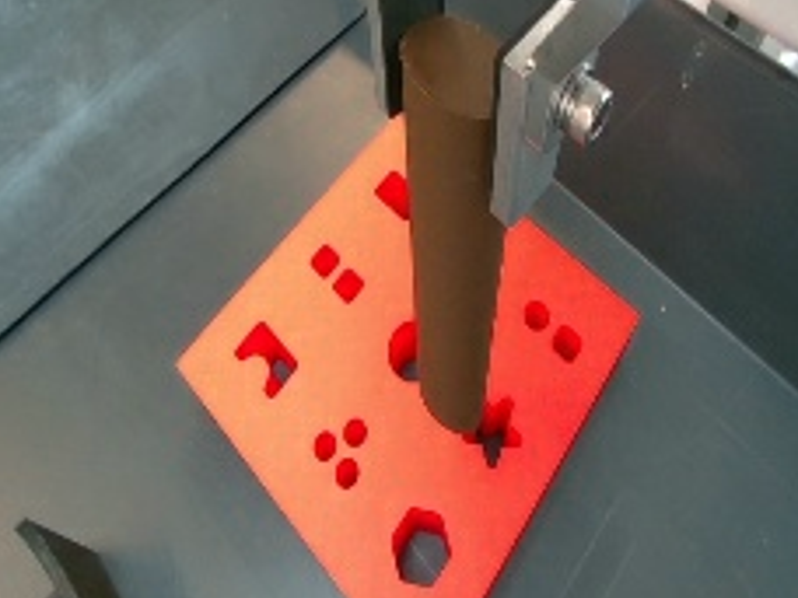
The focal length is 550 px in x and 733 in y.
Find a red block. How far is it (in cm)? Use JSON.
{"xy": [330, 414], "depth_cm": 35.4}
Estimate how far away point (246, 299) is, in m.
0.39
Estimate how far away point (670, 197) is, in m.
0.42
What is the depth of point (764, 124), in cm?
35.7
